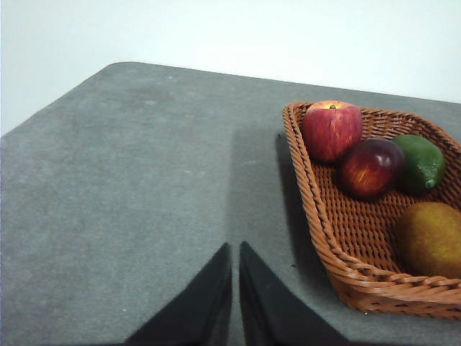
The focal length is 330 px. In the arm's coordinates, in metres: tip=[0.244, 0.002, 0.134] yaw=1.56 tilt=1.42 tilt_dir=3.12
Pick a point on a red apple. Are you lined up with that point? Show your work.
Red apple: at (331, 129)
Going straight down, the gripper lands: below the picture
Offset right in the picture ≈ 0.108 m
Offset up in the picture ≈ 0.246 m
Picture right, in the arm's axes = (cos(yaw), sin(yaw)) = (cos(1.56), sin(1.56)) = (0.011, 1.000)
Picture up, in the arm's axes = (-sin(yaw), cos(yaw)) = (-1.000, 0.011)
Move = offset right * picture right + offset up * picture up = 0.108 * (0.011, 1.000) + 0.246 * (-1.000, 0.011) = (-0.245, 0.111) m
Goal = tip + move = (0.244, 0.002) + (-0.245, 0.111) = (-0.001, 0.113) m
Length of the move = sqrt((-0.245)^2 + 0.111^2) = 0.269 m
Lined up (within 0.02 m)? 0.269 >= 0.02, so no
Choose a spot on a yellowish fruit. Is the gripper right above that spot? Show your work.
Yellowish fruit: at (430, 238)
Going straight down, the gripper lands: below the picture
Offset right in the picture ≈ 0.148 m
Offset up in the picture ≈ 0.094 m
Picture right, in the arm's axes = (cos(yaw), sin(yaw)) = (cos(1.56), sin(1.56)) = (0.011, 1.000)
Picture up, in the arm's axes = (-sin(yaw), cos(yaw)) = (-1.000, 0.011)
Move = offset right * picture right + offset up * picture up = 0.148 * (0.011, 1.000) + 0.094 * (-1.000, 0.011) = (-0.092, 0.149) m
Goal = tip + move = (0.244, 0.002) + (-0.092, 0.149) = (0.152, 0.151) m
Length of the move = sqrt((-0.092)^2 + 0.149^2) = 0.175 m
Lined up (within 0.02 m)? 0.175 >= 0.02, so no
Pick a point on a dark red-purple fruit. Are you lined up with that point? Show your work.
Dark red-purple fruit: at (369, 168)
Going straight down, the gripper lands: below the picture
Offset right in the picture ≈ 0.134 m
Offset up in the picture ≈ 0.187 m
Picture right, in the arm's axes = (cos(yaw), sin(yaw)) = (cos(1.56), sin(1.56)) = (0.011, 1.000)
Picture up, in the arm's axes = (-sin(yaw), cos(yaw)) = (-1.000, 0.011)
Move = offset right * picture right + offset up * picture up = 0.134 * (0.011, 1.000) + 0.187 * (-1.000, 0.011) = (-0.186, 0.136) m
Goal = tip + move = (0.244, 0.002) + (-0.186, 0.136) = (0.058, 0.138) m
Length of the move = sqrt((-0.186)^2 + 0.136^2) = 0.230 m
Lined up (within 0.02 m)? 0.230 >= 0.02, so no
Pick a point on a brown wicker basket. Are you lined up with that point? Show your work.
Brown wicker basket: at (315, 204)
Going straight down, the gripper lands: below the picture
Offset right in the picture ≈ 0.064 m
Offset up in the picture ≈ 0.112 m
Picture right, in the arm's axes = (cos(yaw), sin(yaw)) = (cos(1.56), sin(1.56)) = (0.011, 1.000)
Picture up, in the arm's axes = (-sin(yaw), cos(yaw)) = (-1.000, 0.011)
Move = offset right * picture right + offset up * picture up = 0.064 * (0.011, 1.000) + 0.112 * (-1.000, 0.011) = (-0.111, 0.065) m
Goal = tip + move = (0.244, 0.002) + (-0.111, 0.065) = (0.133, 0.067) m
Length of the move = sqrt((-0.111)^2 + 0.065^2) = 0.129 m
Lined up (within 0.02 m)? 0.129 >= 0.02, so no
